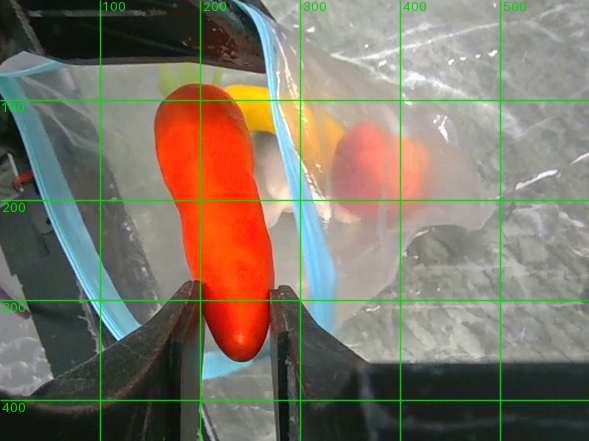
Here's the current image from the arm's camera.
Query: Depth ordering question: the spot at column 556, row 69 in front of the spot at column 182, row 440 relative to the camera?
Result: no
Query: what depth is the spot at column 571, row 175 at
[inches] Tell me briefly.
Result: Roughly 14.6 in from the viewpoint.
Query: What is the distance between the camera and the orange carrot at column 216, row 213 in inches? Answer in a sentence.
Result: It's 5.9 in away.
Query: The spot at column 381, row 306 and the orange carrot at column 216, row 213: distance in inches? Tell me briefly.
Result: roughly 10.1 in
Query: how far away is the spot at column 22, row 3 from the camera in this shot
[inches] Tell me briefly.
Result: Looks like 5.7 in.
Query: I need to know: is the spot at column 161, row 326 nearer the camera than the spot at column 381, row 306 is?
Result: yes
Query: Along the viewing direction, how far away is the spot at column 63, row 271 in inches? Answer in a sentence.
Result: It's roughly 16.7 in from the lens.
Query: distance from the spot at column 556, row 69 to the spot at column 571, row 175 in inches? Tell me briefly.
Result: Looks like 3.2 in.
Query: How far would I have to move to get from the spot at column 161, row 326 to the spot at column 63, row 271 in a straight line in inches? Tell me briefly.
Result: Approximately 14.5 in.
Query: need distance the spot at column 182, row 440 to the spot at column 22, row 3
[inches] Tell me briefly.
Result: Just about 5.2 in.
